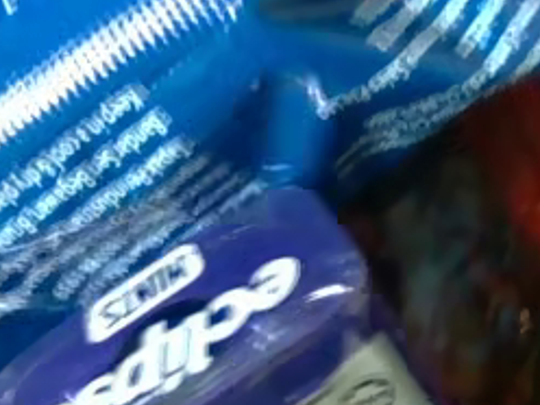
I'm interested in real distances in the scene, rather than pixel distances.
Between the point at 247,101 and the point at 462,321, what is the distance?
2.21 inches

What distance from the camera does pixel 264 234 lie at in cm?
6.5

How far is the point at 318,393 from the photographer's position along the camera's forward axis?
0.194 ft

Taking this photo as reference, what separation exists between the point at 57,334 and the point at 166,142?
0.02 m

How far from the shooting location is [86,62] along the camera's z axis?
0.06 meters

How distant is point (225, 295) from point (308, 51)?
2.2 cm

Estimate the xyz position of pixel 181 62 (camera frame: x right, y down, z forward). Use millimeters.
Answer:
(-7, -12, 59)

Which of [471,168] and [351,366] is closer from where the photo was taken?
[351,366]

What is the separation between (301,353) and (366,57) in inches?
1.03

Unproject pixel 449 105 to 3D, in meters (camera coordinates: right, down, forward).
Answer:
(0.017, -0.009, 0.067)

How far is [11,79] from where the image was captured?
6.2cm

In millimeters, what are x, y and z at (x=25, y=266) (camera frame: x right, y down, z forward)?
(-23, 6, 68)

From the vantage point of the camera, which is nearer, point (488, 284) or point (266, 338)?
point (266, 338)

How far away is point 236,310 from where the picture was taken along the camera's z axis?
0.201 ft

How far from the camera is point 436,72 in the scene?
6.3cm

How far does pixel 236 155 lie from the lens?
0.212ft

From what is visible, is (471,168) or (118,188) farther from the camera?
(471,168)

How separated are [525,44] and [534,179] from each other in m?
0.04

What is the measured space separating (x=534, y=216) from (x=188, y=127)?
0.06 meters

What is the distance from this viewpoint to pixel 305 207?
65mm

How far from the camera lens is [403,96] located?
64 millimetres
